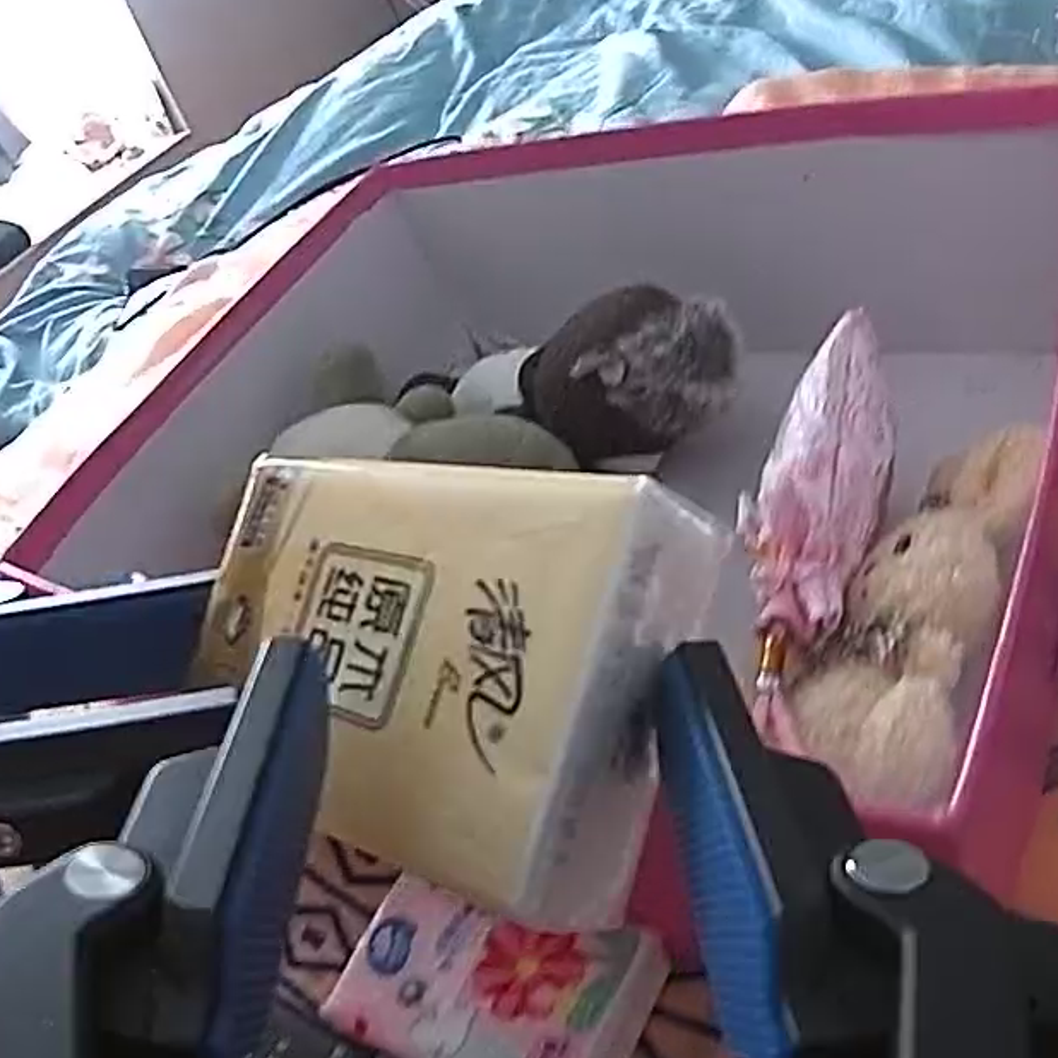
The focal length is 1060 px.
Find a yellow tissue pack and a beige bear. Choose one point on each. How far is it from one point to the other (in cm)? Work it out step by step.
Yellow tissue pack: pixel (459, 653), depth ≈ 12.3 cm
Beige bear: pixel (921, 601), depth ≈ 23.5 cm
Difference across the image ≈ 10.9 cm
Depth difference = 23.5 - 12.3 = 11.2 cm
Total distance = √(difference across the image² + depth difference²) = √(10.9² + 11.2²) = 15.6 cm
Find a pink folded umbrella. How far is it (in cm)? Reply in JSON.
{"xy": [836, 430], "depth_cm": 27.5}
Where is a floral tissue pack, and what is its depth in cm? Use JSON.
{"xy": [511, 995], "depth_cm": 22.0}
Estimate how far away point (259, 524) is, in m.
0.154
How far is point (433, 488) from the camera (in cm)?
13.6
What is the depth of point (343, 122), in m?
1.298
